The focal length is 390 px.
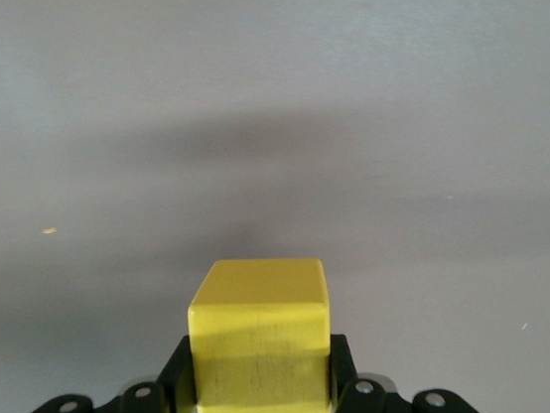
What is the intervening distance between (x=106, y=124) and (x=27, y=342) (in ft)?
0.730

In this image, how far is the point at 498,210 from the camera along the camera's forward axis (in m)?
0.274

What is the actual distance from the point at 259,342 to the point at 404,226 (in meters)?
0.186

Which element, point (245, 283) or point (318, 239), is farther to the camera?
point (318, 239)

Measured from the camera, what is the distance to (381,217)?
0.284m

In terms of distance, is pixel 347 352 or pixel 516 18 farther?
pixel 516 18

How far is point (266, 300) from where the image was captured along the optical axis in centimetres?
13.6

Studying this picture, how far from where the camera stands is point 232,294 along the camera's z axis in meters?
0.143

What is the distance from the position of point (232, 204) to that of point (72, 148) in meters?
0.127

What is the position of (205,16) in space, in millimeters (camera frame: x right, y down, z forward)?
(-46, -125, 255)

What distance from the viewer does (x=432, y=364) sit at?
1.047 ft

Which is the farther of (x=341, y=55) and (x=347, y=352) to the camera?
(x=341, y=55)

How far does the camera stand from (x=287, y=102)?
0.875 ft

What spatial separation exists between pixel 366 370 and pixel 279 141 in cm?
21.1

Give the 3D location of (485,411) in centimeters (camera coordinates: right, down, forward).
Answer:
(18.8, 18.2, 32.8)

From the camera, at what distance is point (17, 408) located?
382 mm

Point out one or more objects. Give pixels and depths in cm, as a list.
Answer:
- block (259, 340): 13.3 cm

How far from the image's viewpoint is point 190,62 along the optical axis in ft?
0.870
